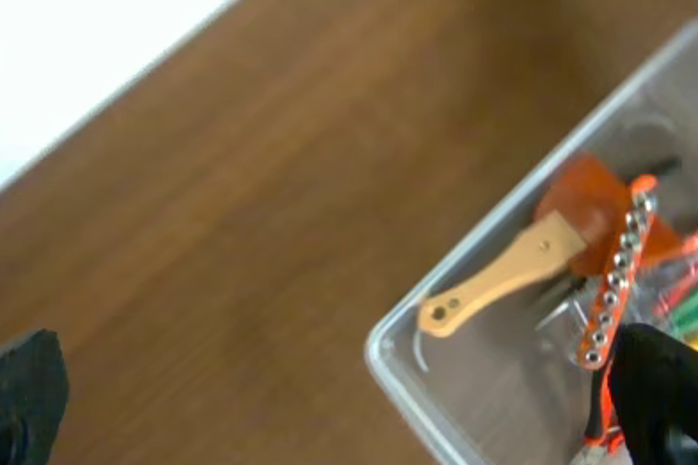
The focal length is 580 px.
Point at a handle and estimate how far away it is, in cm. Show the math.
Pixel: (544, 247)
Edge pixels: (426, 332), (573, 229)
Size in pixels = sqrt((573 - 426)**2 + (332 - 229)**2) = 179 px
Physical size ~ 12.6 cm
Distance = focal length * physical size / size in pixels = 580 * 12.6 / 179 = 40.8 cm
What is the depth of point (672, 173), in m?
0.438
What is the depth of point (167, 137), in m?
0.488
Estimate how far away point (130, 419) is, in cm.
42.8
